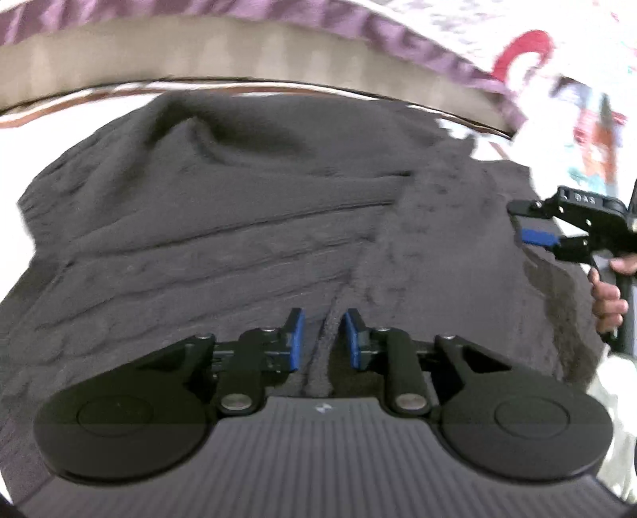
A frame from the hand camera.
Along the optical axis, pixel (444, 83) is offset behind pixel (167, 23) by 20.3 cm.
